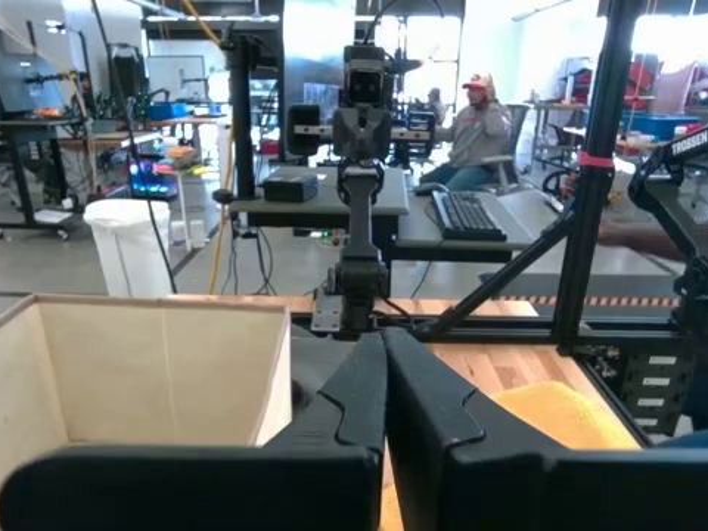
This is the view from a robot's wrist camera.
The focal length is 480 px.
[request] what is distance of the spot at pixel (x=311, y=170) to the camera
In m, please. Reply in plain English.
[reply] Relative to the camera, the spot at pixel (x=311, y=170) sits at a depth of 1.409 meters.
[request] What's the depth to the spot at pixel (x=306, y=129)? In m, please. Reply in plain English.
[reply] The spot at pixel (x=306, y=129) is at a depth of 0.610 meters.
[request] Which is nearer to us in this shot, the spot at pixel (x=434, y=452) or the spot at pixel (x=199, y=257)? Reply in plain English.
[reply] Comparing the spot at pixel (x=434, y=452) and the spot at pixel (x=199, y=257), the smaller distance from the camera belongs to the spot at pixel (x=434, y=452).
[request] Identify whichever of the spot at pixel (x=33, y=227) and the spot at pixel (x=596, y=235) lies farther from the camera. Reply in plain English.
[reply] Depth comparison of the spot at pixel (x=33, y=227) and the spot at pixel (x=596, y=235): the farther is the spot at pixel (x=33, y=227).
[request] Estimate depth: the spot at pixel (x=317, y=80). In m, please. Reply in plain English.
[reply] Measured from the camera, the spot at pixel (x=317, y=80) is 1.157 meters away.
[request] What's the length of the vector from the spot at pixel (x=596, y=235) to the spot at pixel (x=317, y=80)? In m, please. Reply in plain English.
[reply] Measured in 3D, the distance from the spot at pixel (x=596, y=235) to the spot at pixel (x=317, y=80) is 0.735 meters.
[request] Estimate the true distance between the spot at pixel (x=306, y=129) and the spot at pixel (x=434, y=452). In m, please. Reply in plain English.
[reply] The straight-line distance between the spot at pixel (x=306, y=129) and the spot at pixel (x=434, y=452) is 0.581 meters.
